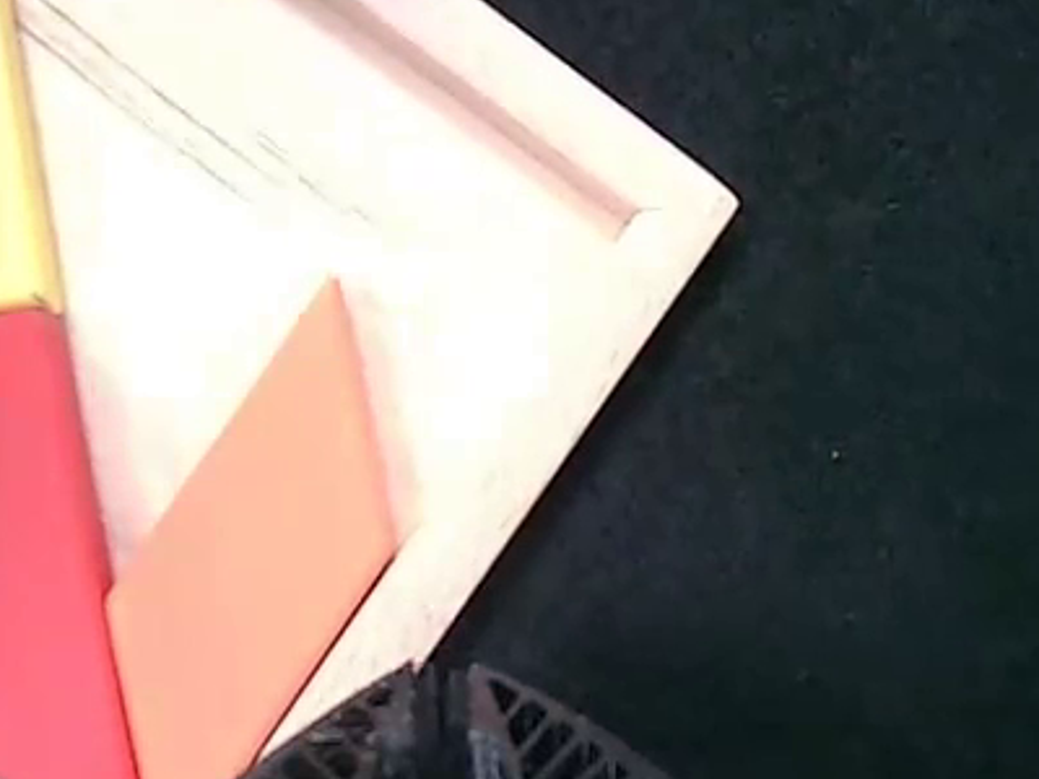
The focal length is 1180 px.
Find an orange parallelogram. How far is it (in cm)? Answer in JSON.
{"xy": [250, 577], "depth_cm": 15.4}
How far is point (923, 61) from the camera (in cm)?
16.9
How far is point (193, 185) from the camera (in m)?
0.15
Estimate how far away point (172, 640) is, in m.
0.15
